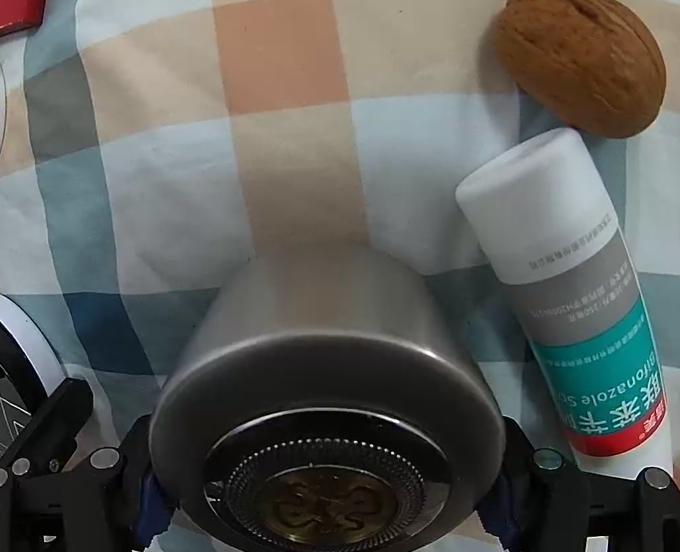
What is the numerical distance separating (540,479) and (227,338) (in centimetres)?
7.4

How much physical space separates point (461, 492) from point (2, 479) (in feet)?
0.353

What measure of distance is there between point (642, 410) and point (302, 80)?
0.445 feet

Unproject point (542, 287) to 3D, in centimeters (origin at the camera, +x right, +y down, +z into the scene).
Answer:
(4.8, 0.3, 8.8)

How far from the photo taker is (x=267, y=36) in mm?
97

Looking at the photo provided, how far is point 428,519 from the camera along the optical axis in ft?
0.262

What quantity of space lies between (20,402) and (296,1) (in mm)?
186

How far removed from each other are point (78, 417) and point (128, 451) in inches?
3.12

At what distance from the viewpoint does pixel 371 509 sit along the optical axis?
7.5cm

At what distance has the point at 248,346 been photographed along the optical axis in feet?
0.218

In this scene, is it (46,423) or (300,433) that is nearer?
(300,433)

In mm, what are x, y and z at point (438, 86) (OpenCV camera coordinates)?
(27, -50, 98)

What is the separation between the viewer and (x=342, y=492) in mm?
73

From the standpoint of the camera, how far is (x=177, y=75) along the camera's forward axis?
10.1 cm

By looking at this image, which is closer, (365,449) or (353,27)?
(365,449)

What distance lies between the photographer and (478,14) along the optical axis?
90 millimetres

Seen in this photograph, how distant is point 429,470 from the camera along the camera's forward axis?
0.073m

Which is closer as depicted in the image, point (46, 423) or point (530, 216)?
point (530, 216)

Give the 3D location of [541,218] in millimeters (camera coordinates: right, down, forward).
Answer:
(44, -13, 81)

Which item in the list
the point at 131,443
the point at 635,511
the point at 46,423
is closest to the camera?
the point at 635,511

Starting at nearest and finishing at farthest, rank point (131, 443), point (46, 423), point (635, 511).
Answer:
point (635, 511) < point (131, 443) < point (46, 423)

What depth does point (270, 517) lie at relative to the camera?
7.6 centimetres

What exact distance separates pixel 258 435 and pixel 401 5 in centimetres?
10.8
